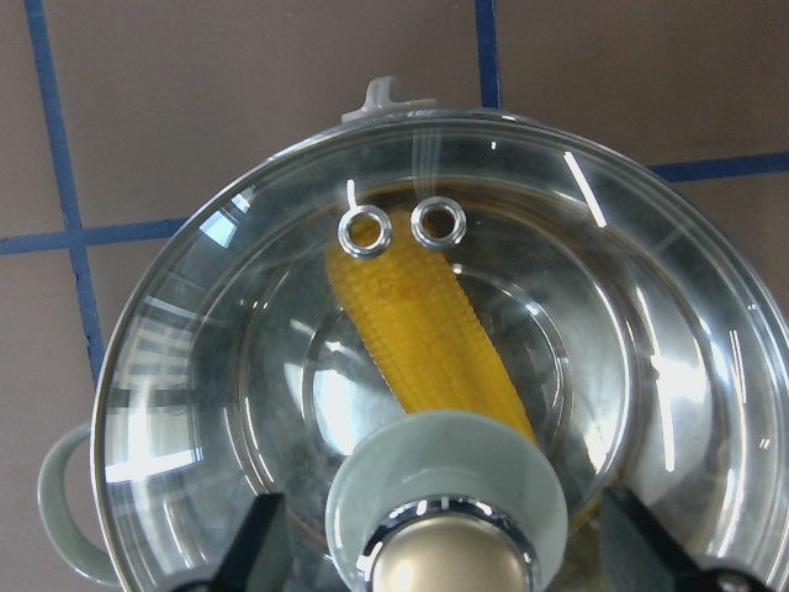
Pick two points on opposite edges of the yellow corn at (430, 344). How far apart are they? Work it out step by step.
Physical size ≈ 4.6 cm
Edges: (382, 373), (476, 318)
Size in the image = √((476 − 382)² + (373 − 318)²) = 109 px
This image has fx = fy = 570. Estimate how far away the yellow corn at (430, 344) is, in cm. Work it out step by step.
Depth = focal length × physical size ÷ size in the image = 570 × 4.6 ÷ 109 = 24.1 cm
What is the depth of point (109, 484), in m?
0.199
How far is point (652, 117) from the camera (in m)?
0.302
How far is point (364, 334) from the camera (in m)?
0.240
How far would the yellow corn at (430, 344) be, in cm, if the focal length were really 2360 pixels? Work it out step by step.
Depth = focal length × physical size ÷ size in the image = 2360 × 4.6 ÷ 109 = 99.6 cm
